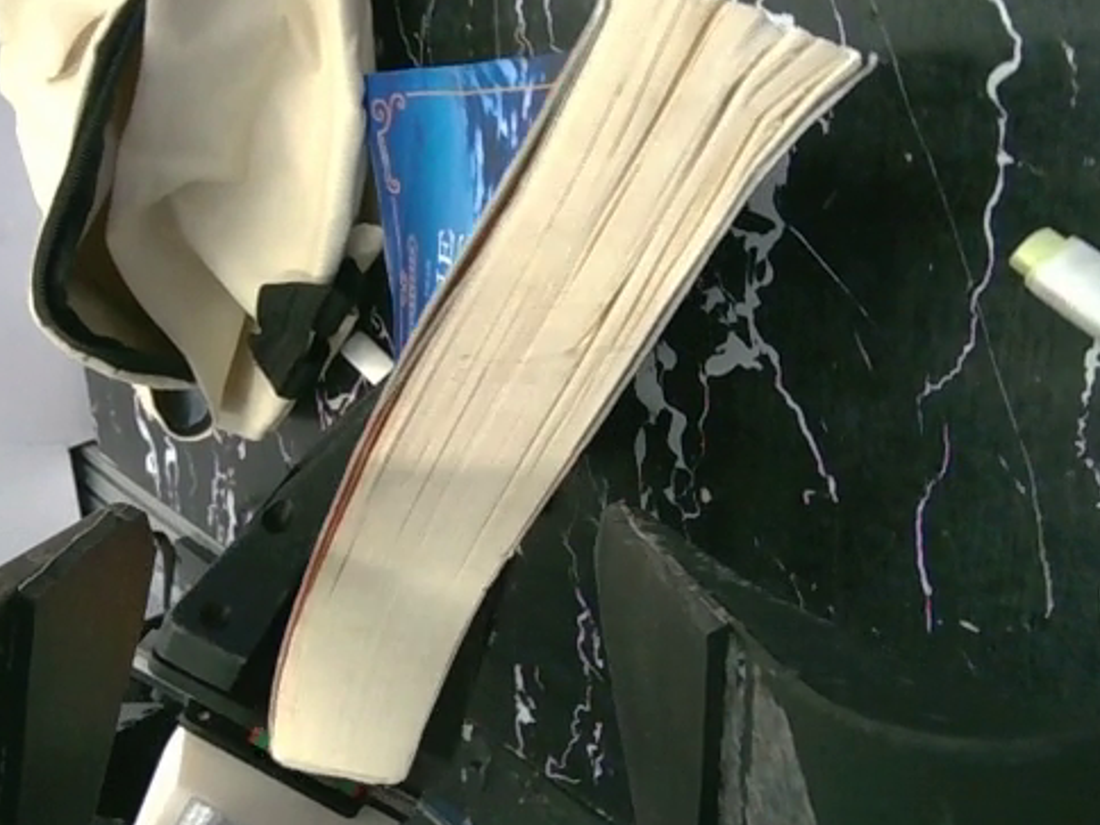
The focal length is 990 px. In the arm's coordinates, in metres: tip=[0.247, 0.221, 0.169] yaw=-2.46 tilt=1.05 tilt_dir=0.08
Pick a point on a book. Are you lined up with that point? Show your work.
Book: at (696, 82)
Where the gripper would land if lowered vertically: (490, 487)
Gap right in the picture ≈ 0.010 m
Gap up in the picture ≈ 0.063 m
Picture right, in the arm's axes = (cos(yaw), sin(yaw)) = (cos(-2.46), sin(-2.46)) = (-0.777, -0.630)
Picture up, in the arm's axes = (-sin(yaw), cos(yaw)) = (0.630, -0.777)
Move = gap right × picture right + gap up × picture up = 0.010 × (-0.777, -0.630) + 0.063 × (0.630, -0.777) = (0.032, -0.055) m
Goal = tip + move = (0.247, 0.221) + (0.032, -0.055) = (0.279, 0.166) m
Distance to move = √(0.032² + (-0.055)²) = 0.064 m
Lined up (within 0.02 m)? 0.064 ≥ 0.02, so no
